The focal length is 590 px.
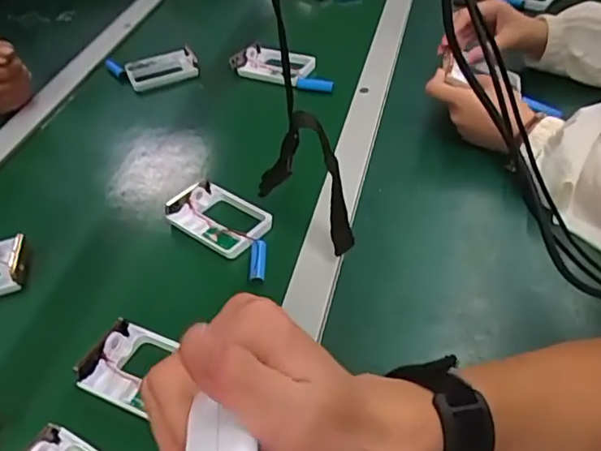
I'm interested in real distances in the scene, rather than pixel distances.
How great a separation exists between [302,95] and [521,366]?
0.579 m

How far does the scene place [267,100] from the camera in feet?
2.939

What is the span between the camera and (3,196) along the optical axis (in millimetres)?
974

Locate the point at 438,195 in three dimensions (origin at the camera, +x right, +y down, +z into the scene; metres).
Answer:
(0.150, -0.032, 0.643)

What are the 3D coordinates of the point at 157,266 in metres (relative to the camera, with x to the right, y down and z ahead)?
(-0.167, 0.048, 0.692)

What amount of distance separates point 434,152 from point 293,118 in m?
0.257

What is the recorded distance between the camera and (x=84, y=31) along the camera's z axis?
1.520 metres

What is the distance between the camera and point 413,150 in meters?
0.680

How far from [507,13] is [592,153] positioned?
0.797 ft

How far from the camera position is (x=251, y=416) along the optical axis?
0.203m

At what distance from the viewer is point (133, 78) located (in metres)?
0.892

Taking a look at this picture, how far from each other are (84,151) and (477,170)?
0.618m

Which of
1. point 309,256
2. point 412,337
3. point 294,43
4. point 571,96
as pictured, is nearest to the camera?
point 412,337

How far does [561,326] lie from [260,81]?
1.834 feet

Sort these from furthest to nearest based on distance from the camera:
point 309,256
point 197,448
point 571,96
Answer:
point 571,96
point 309,256
point 197,448

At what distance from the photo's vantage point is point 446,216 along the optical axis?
617mm

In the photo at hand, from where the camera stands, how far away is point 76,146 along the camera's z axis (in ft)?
3.112

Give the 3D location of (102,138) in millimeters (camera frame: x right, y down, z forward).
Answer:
(-315, -139, 948)

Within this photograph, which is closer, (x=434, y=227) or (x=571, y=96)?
(x=434, y=227)

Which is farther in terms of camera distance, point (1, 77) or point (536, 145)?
point (1, 77)

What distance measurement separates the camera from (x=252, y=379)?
202 mm

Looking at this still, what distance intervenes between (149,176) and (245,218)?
0.533 ft

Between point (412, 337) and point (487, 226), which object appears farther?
point (487, 226)
